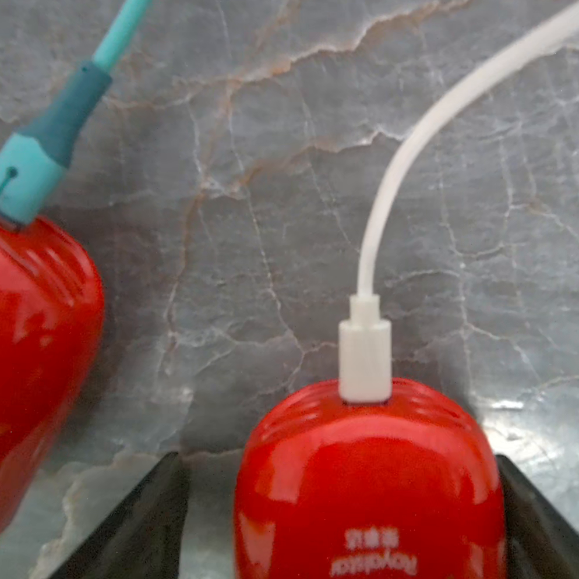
Query: Camera-to-plugged-in red shaver located at 367,504 range, in mm? Format: JSON
Result: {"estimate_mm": 65}
